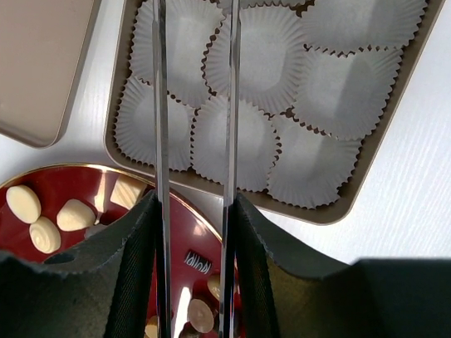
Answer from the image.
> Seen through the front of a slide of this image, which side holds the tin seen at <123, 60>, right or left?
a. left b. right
a
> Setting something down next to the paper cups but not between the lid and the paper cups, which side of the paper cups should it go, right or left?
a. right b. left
a
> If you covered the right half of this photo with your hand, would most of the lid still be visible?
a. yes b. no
a
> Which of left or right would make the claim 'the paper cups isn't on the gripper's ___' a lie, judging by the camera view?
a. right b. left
a
